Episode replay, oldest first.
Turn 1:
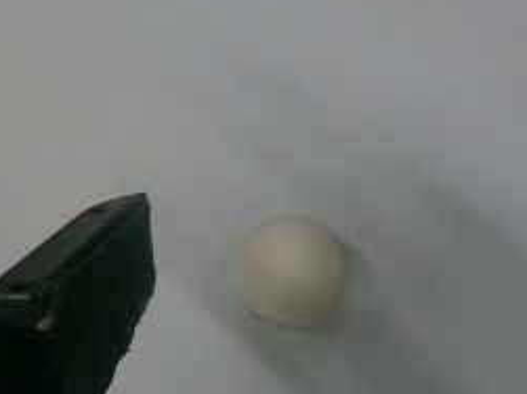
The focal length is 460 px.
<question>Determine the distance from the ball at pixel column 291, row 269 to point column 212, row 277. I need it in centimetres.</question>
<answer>4.9</answer>
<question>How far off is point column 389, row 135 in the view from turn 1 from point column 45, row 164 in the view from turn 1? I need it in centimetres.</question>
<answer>16.0</answer>
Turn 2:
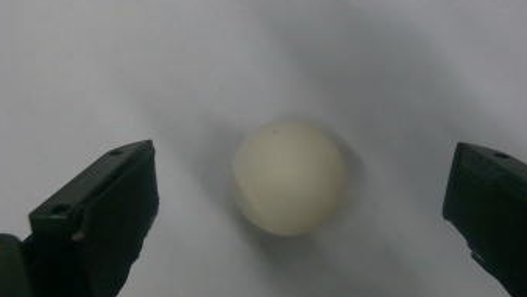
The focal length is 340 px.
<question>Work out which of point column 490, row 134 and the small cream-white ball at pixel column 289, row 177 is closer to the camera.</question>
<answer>small cream-white ball at pixel column 289, row 177</answer>
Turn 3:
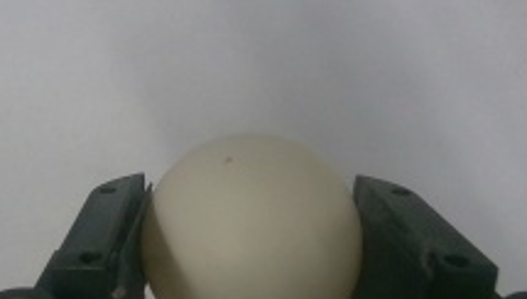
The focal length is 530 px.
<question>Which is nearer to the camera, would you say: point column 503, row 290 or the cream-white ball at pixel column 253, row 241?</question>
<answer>cream-white ball at pixel column 253, row 241</answer>
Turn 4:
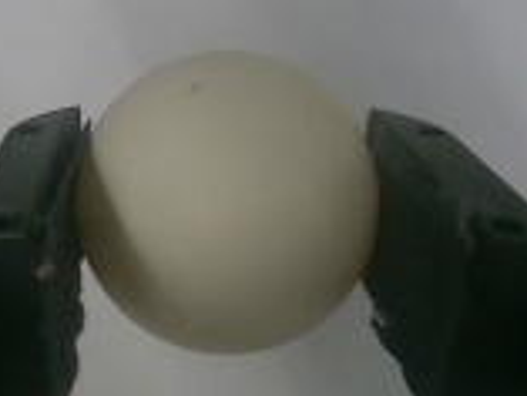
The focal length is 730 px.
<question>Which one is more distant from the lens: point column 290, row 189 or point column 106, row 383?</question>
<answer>point column 106, row 383</answer>
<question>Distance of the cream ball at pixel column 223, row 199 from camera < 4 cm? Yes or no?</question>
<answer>no</answer>
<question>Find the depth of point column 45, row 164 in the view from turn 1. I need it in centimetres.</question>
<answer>21.9</answer>
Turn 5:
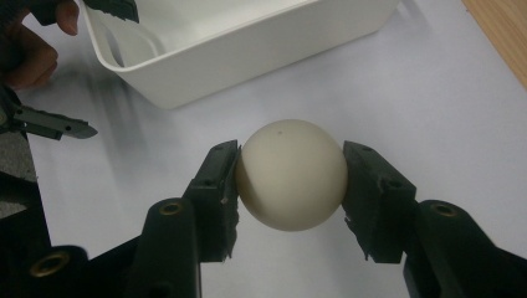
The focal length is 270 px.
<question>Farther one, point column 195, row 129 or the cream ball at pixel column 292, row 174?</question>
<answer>point column 195, row 129</answer>
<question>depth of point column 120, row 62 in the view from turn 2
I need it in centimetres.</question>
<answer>14.4</answer>
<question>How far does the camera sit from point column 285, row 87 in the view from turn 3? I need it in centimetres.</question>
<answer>21.5</answer>
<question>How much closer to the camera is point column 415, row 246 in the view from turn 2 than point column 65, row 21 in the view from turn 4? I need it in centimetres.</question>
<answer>8.2</answer>
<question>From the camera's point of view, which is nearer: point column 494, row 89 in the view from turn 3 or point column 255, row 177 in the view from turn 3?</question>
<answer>point column 255, row 177 in the view from turn 3</answer>
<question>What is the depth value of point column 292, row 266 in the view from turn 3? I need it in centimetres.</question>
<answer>7.2</answer>
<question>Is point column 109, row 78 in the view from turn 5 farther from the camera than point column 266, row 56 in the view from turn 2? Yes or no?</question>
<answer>yes</answer>
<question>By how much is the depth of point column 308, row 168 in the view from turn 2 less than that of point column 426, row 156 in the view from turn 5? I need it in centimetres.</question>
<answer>16.5</answer>
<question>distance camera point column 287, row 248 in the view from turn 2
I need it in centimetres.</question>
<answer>14.0</answer>
